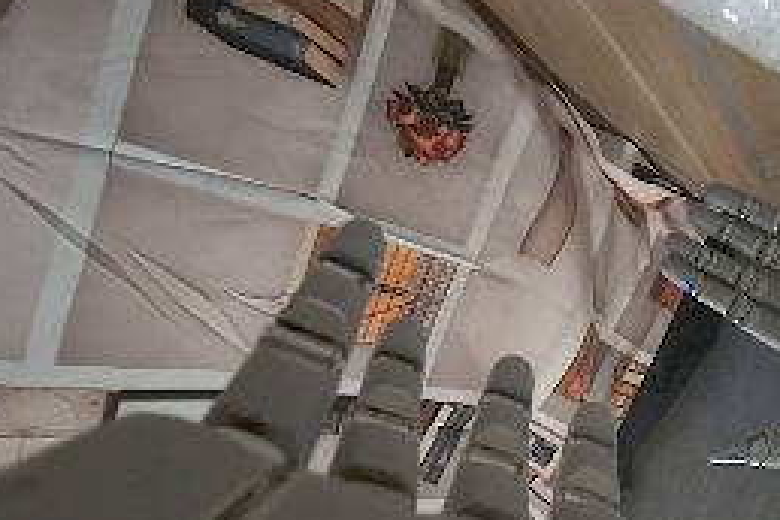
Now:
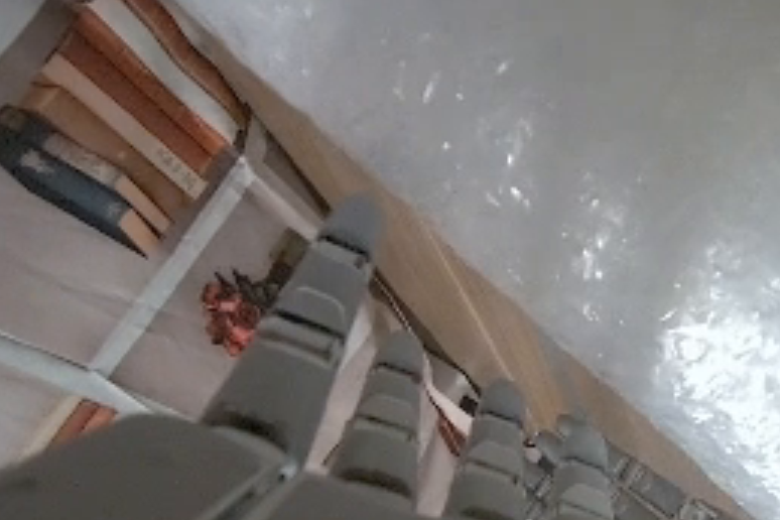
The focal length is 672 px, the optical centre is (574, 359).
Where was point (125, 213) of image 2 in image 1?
[307, 48]
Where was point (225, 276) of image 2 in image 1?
[400, 90]
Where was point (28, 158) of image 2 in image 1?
[223, 16]
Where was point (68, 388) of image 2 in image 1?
[308, 218]
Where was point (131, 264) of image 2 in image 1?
[325, 96]
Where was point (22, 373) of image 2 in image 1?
[274, 211]
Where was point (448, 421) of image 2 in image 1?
[626, 194]
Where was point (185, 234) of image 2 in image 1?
[359, 55]
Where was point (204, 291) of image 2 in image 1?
[387, 109]
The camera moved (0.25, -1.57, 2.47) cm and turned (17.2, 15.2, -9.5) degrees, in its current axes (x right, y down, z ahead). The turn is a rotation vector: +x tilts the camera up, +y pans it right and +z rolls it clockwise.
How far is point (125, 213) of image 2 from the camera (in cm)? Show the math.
Same point in image 1: (307, 48)
Lens distortion: small, but non-square pixels can throw off triangulation
Estimated depth: about 48.6 cm
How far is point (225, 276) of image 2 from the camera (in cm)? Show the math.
Same point in image 1: (400, 90)
Lens distortion: small, but non-square pixels can throw off triangulation
Estimated depth: about 57.1 cm
